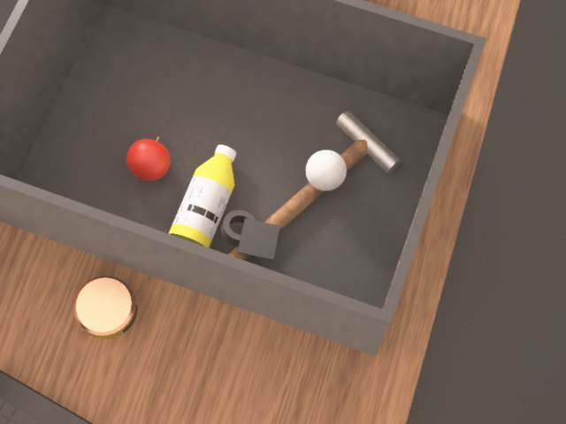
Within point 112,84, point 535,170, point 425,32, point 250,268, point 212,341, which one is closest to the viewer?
point 250,268

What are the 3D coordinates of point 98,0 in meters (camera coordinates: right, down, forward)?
(-0.290, -0.333, 1.452)

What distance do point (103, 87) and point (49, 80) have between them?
8.8 centimetres

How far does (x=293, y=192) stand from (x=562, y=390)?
888mm

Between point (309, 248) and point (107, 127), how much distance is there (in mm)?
362

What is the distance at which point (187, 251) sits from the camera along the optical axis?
1.110m

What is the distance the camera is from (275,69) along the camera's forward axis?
1431 millimetres

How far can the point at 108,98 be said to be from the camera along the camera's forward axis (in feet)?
4.657

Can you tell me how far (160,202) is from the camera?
1.362m

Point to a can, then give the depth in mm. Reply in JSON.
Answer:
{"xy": [105, 307], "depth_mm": 1279}

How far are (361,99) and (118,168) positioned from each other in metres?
0.383

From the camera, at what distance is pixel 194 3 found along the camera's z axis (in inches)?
53.70

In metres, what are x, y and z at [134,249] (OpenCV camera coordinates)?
(-0.194, 0.049, 1.206)

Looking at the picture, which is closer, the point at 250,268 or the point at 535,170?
the point at 250,268

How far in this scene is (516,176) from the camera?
207.5 centimetres

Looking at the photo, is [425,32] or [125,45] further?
[125,45]

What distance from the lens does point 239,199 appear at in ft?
4.468

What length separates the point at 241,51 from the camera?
56.77 inches

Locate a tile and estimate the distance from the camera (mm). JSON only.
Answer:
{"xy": [258, 238], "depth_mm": 1286}
